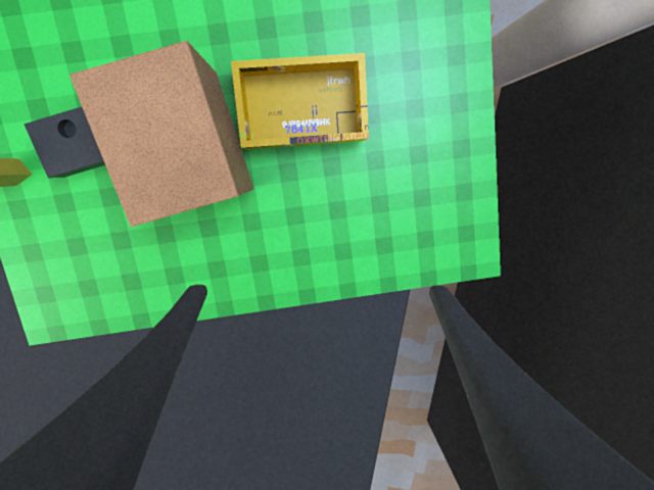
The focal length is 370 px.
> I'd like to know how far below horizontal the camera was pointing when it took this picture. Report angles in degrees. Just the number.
78
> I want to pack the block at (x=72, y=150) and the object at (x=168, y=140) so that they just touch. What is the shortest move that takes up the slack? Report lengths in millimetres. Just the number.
30
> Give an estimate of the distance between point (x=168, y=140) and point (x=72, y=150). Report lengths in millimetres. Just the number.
137
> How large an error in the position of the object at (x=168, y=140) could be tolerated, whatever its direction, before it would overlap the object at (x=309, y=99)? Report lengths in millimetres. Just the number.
5
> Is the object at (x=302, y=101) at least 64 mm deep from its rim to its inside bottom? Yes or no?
no
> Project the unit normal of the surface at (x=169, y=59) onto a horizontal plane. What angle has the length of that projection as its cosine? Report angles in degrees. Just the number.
90
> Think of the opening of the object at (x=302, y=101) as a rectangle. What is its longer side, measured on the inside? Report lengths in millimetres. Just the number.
111
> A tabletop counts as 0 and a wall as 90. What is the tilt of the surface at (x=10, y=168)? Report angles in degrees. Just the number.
90
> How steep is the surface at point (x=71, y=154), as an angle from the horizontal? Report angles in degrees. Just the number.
0
